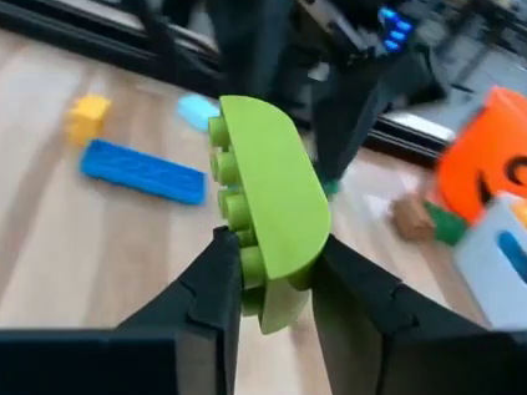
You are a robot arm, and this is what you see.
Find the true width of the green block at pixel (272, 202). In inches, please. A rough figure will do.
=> 1 inch
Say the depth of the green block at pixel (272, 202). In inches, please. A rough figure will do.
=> 4 inches
